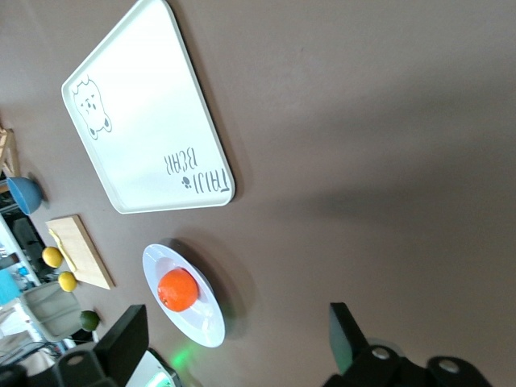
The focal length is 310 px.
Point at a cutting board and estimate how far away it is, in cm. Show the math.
Location: (90, 270)
Edge pixels: (61, 218), (97, 286)
Apparent span = sqrt((97 - 61)^2 + (286 - 218)^2) = 77 px
True span ≈ 23.9 cm
Distance = focal length * true span / apparent span = 310 * 23.9 / 77 = 96.2 cm
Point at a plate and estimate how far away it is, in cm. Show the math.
Location: (201, 322)
Edge pixels: (149, 246), (220, 344)
Apparent span = sqrt((220 - 149)^2 + (344 - 246)^2) = 121 px
True span ≈ 21.4 cm
Distance = focal length * true span / apparent span = 310 * 21.4 / 121 = 54.8 cm
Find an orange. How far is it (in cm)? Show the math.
Location: (178, 290)
Edge pixels: (163, 276), (191, 304)
Apparent span = sqrt((191 - 163)^2 + (304 - 276)^2) = 40 px
True span ≈ 7.0 cm
Distance = focal length * true span / apparent span = 310 * 7.0 / 40 = 54.2 cm
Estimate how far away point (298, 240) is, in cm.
37.4
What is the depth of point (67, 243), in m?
1.006
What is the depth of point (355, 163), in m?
0.289
